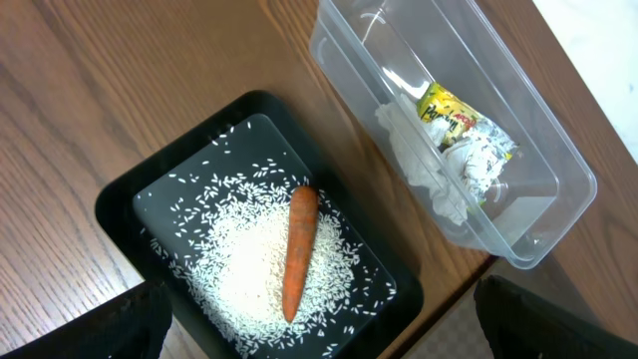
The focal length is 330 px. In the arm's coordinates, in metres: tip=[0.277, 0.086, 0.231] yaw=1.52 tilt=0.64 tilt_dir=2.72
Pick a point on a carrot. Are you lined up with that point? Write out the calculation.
Carrot: at (302, 225)
Going straight down, the gripper lands at: (256, 243)
Gap right in the picture ≈ 0.040 m
Gap up in the picture ≈ 0.018 m
Picture right, in the arm's axes = (cos(yaw), sin(yaw)) = (cos(1.52), sin(1.52)) = (0.051, 0.999)
Picture up, in the arm's axes = (-sin(yaw), cos(yaw)) = (-0.999, 0.051)
Move = gap right × picture right + gap up × picture up = 0.040 × (0.051, 0.999) + 0.018 × (-0.999, 0.051) = (-0.016, 0.041) m
Target = tip + move = (0.277, 0.086) + (-0.016, 0.041) = (0.261, 0.127) m
Length of the move = √((-0.016)² + 0.041²) = 0.044 m
Lined up (within 0.02 m)? 0.044 ≥ 0.02, so no
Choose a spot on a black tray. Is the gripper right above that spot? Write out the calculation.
Black tray: at (123, 213)
Going straight down, the gripper lands at: (256, 243)
Gap right in the picture ≈ -0.123 m
Gap up in the picture ≈ 0.027 m
Picture right, in the arm's axes = (cos(yaw), sin(yaw)) = (cos(1.52), sin(1.52)) = (0.051, 0.999)
Picture up, in the arm's axes = (-sin(yaw), cos(yaw)) = (-0.999, 0.051)
Move = gap right × picture right + gap up × picture up = -0.123 × (0.051, 0.999) + 0.027 × (-0.999, 0.051) = (-0.033, -0.121) m
Target = tip + move = (0.277, 0.086) + (-0.033, -0.121) = (0.244, -0.035) m
Length of the move = √((-0.033)² + (-0.121)²) = 0.125 m
Lined up (within 0.02 m)? 0.125 ≥ 0.02, so no
